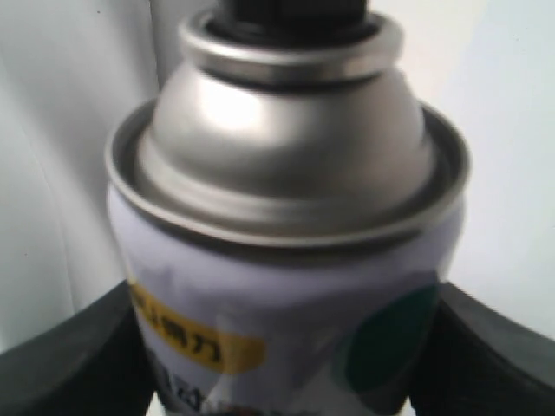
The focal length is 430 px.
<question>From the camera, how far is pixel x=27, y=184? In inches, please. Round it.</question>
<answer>27</answer>
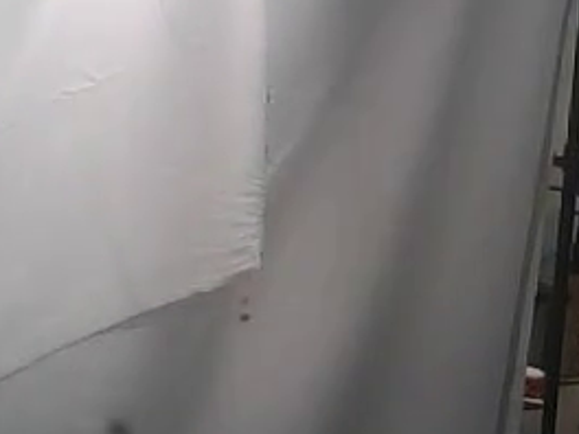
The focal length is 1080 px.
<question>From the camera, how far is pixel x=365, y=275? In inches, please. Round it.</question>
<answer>49</answer>
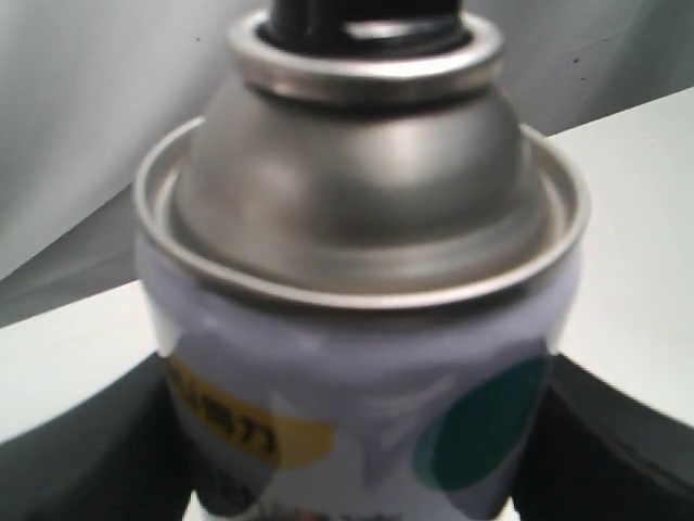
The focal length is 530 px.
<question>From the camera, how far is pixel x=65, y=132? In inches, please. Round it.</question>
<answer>23</answer>
